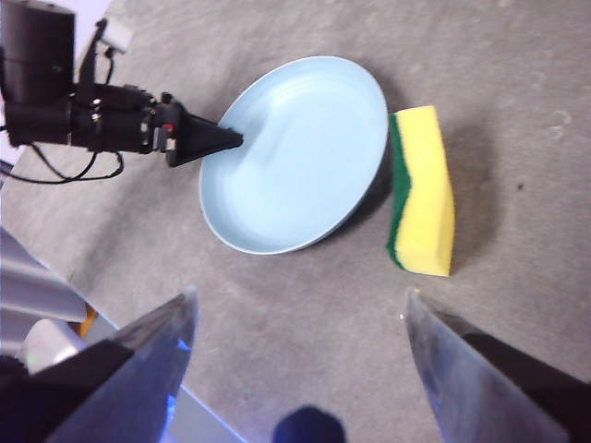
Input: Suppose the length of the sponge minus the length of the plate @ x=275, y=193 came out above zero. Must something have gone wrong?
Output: yes
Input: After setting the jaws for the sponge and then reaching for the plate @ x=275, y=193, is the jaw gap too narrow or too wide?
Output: too narrow
